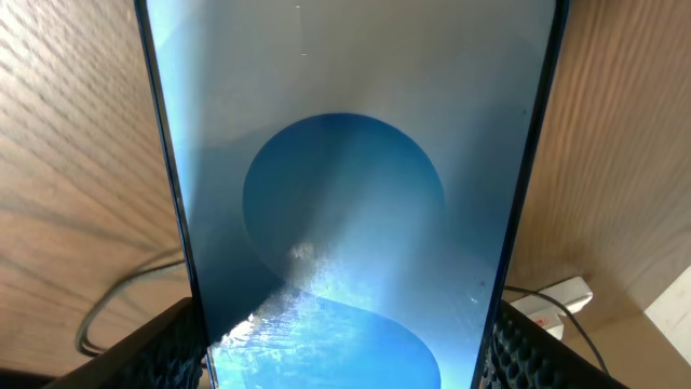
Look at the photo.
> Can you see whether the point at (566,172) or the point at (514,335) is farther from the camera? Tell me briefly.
Probably the point at (566,172).
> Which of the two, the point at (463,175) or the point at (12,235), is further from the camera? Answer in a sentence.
The point at (12,235) sits farther back.
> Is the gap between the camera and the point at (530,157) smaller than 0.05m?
nope
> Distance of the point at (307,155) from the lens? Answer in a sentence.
It's 0.073m away.
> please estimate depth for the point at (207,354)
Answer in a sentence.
It's about 0.095m away.
